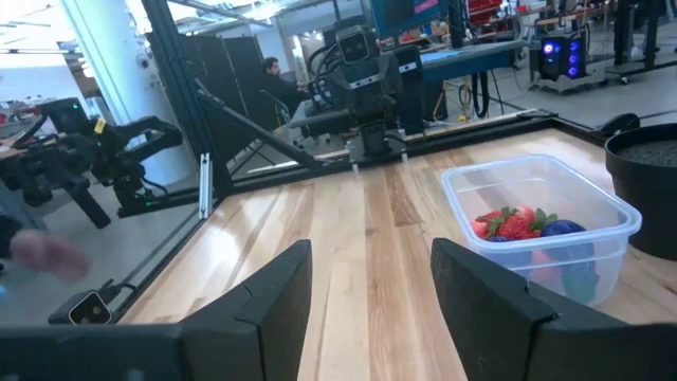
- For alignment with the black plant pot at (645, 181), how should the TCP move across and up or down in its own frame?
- 0.252 meters right; 0.037 meters down
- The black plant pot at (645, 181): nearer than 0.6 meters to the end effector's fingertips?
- yes
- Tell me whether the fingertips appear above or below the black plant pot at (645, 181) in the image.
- below
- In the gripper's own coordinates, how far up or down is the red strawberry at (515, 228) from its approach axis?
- 0.094 meters down
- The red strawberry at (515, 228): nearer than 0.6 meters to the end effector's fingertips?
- yes
